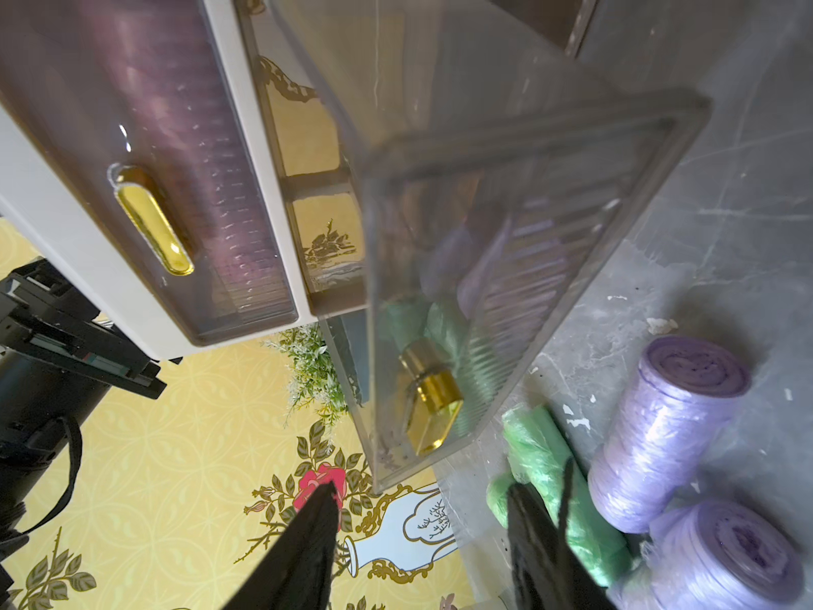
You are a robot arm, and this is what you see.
Prompt: pointing at the gold handle at x=136, y=191: required horizontal and vertical move
Response: Left by 4.5 inches, up by 2.5 inches.

Prompt: The gold handle at x=136, y=191 — how far ahead of the fingertips along the approach axis?
Response: Approx. 3.1 inches.

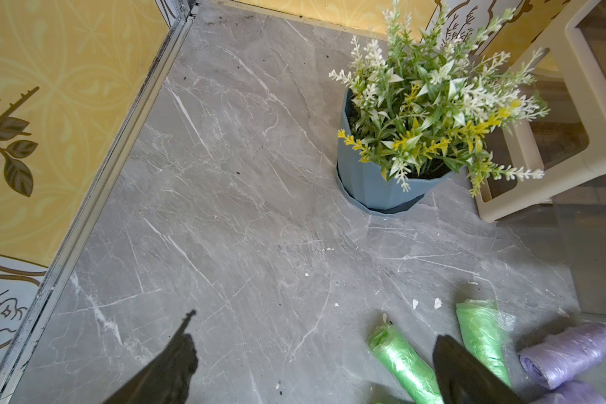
Prompt: pointing at the stored lilac roll at x=571, y=351: required horizontal and vertical move
Response: Right by 11.3 inches, down by 6.4 inches.

Prompt: The stored lilac roll at x=571, y=351 — how far ahead of the fingertips along the approach axis?
Response: Approx. 4.4 inches.

